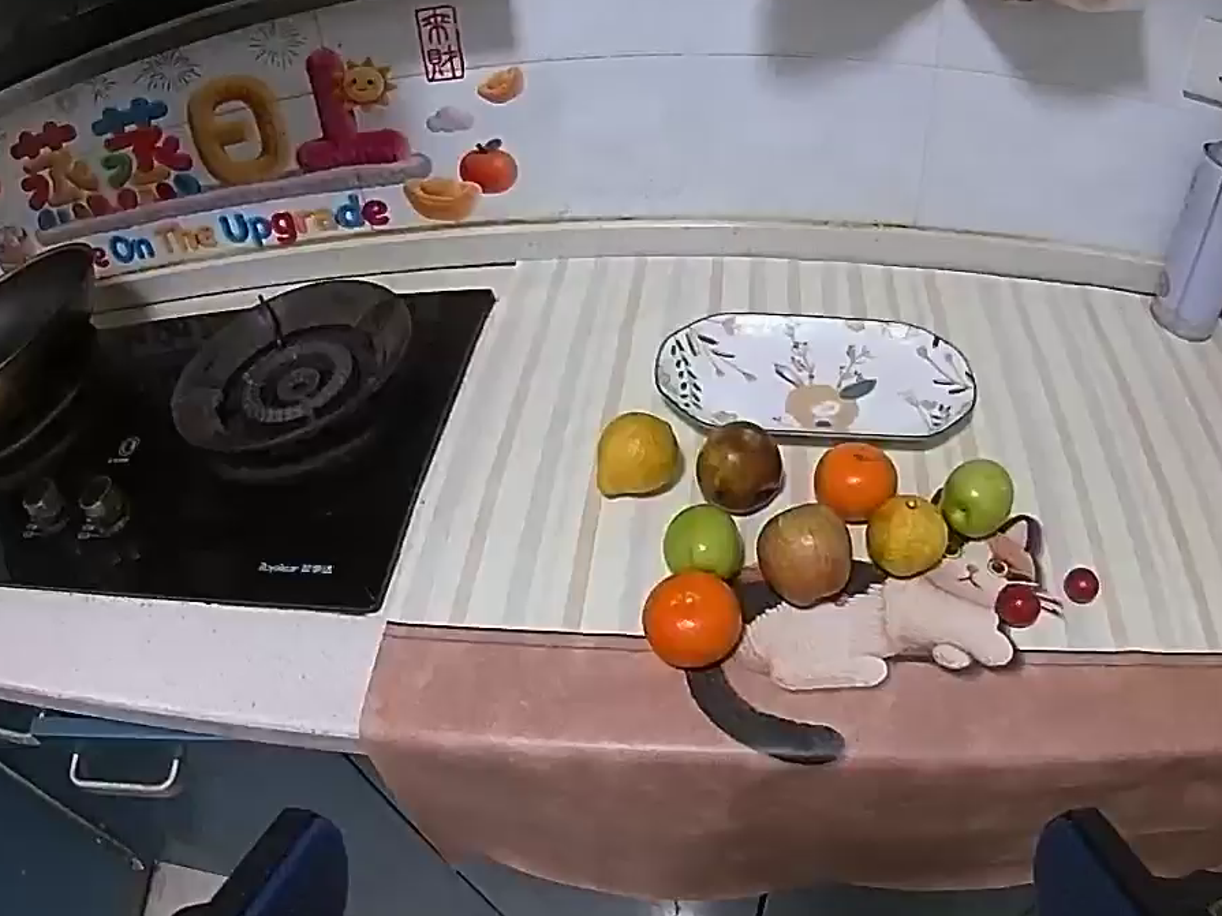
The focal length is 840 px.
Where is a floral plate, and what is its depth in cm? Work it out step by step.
Location: (784, 370)
Endpoints: (655, 367), (974, 386)
Span in the image = √((974 - 655)² + (386 - 367)²) = 320 px
Physical span ≈ 28.1 cm
Distance = focal length × physical span / span in the image = 840 × 28.1 / 320 = 73.8 cm
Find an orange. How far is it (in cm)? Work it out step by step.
Location: (692, 617)
Endpoints: (642, 619), (742, 619)
Span in the image = 742 - 642 = 100 px
Physical span ≈ 6.5 cm
Distance = focal length × physical span / span in the image = 840 × 6.5 / 100 = 54.6 cm
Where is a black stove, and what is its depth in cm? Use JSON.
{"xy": [221, 458], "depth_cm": 68.8}
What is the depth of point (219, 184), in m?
0.79
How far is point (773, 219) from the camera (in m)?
0.83
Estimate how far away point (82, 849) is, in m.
0.98
